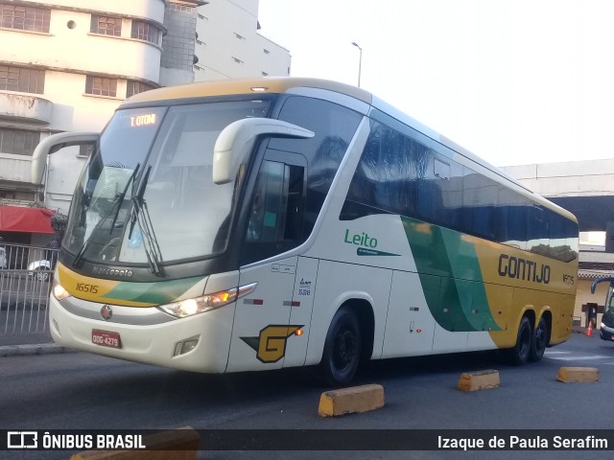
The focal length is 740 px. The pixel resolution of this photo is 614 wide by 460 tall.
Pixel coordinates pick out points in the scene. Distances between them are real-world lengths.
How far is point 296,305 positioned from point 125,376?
2856 mm

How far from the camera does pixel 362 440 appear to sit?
689 cm

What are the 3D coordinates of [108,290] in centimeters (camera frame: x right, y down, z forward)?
(-205, 63, 768)

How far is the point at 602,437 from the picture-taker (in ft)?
26.2

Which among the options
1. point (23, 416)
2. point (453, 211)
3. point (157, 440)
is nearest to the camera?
point (157, 440)

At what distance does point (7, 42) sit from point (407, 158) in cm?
3337

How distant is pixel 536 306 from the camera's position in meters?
16.5

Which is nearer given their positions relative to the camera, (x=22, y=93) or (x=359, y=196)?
(x=359, y=196)

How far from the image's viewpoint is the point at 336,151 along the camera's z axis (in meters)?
9.10

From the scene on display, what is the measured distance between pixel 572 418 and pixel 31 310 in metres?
8.25

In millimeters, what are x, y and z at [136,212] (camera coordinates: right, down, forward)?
(-1787, -186, 7809)

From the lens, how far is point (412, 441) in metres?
7.02

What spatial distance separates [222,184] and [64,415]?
8.76 feet

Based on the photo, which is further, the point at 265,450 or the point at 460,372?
the point at 460,372

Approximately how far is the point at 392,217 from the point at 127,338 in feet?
14.5

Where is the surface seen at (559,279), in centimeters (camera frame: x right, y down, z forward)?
(611, 119, 1798)

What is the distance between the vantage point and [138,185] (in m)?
7.97

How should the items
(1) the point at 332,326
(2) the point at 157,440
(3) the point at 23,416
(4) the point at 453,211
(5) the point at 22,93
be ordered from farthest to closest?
(5) the point at 22,93 → (4) the point at 453,211 → (1) the point at 332,326 → (3) the point at 23,416 → (2) the point at 157,440

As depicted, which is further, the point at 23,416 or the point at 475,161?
the point at 475,161

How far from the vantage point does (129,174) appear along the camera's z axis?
26.6 ft

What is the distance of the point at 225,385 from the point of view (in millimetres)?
9336

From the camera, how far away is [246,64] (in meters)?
62.8

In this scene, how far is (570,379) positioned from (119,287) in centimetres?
846
